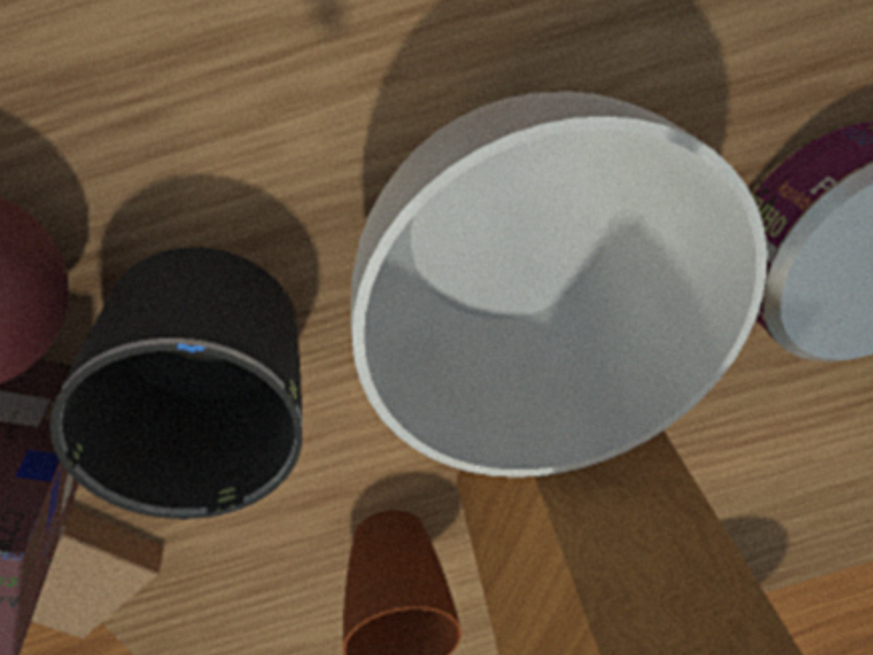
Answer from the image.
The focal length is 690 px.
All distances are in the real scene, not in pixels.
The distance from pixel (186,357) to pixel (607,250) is 15.7 cm.
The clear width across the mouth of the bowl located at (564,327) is 11.2 cm.
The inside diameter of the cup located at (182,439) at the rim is 6.4 cm.
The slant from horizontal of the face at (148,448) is 88°.
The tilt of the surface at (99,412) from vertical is 2°.
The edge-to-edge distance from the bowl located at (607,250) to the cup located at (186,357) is 2.2 cm.
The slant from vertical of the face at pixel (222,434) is 2°.
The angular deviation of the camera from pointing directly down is 36°.
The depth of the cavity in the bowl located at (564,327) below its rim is 5.9 cm.
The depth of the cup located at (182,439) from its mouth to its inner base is 5.5 cm.
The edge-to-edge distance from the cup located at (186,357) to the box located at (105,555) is 7.3 cm.
